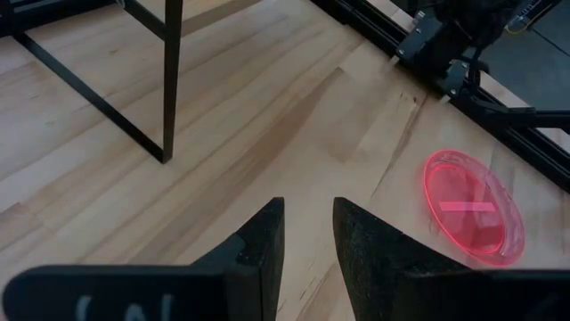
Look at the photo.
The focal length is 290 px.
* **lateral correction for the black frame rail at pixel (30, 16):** left
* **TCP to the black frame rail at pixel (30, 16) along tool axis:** 22 centimeters
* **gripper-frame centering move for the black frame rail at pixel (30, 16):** left: 27 centimeters; up: 10 centimeters
